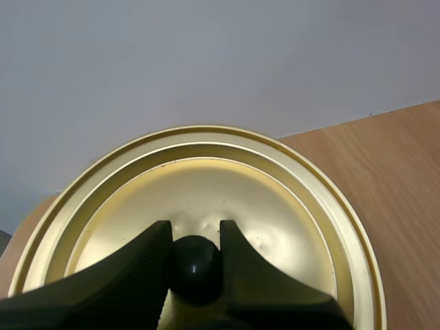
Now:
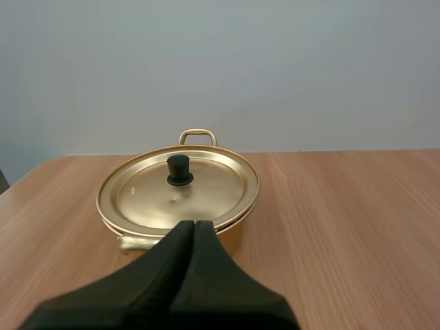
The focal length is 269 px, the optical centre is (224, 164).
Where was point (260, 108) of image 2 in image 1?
[306, 69]
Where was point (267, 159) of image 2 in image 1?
[328, 142]
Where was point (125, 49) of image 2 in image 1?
[60, 36]
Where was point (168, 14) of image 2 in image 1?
out of view
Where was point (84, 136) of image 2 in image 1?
[66, 168]
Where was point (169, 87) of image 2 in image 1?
[154, 76]
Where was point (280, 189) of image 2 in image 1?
[370, 206]
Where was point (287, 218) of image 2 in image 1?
[405, 275]
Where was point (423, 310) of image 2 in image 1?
out of view
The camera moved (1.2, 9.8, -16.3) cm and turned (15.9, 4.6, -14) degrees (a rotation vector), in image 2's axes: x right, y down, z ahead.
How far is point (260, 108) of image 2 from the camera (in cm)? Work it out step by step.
Same point in image 1: (306, 69)
Lens distortion: small
Corrected for the turn = (306, 69) rotated by (-15.9, -4.6, 14) degrees = (290, 166)
Shift in y = 166 - 108 = 58 px
Pixels from centre = 166 - 164 = 2 px
Depth = (focal length × move down - pixels from centre × move ahead) / shift = (269 × 9.8 - 2 × (-16.3)) / 58 = (2636.2 - (-32.6)) / 58 = 2668.8 / 58 = 46.0 cm
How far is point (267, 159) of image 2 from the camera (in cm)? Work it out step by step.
Same point in image 1: (328, 142)
Lens distortion: small
Corrected for the turn = (328, 142) rotated by (-15.9, -4.6, 14) degrees = (300, 240)
Shift in y = 240 - 159 = 81 px
Pixels from centre = 240 - 164 = 76 px
Depth = (focal length × move down - pixels from centre × move ahead) / shift = (269 × 9.8 - 76 × (-16.3)) / 81 = (2636.2 - (-1238.8)) / 81 = 3875 / 81 = 47.8 cm
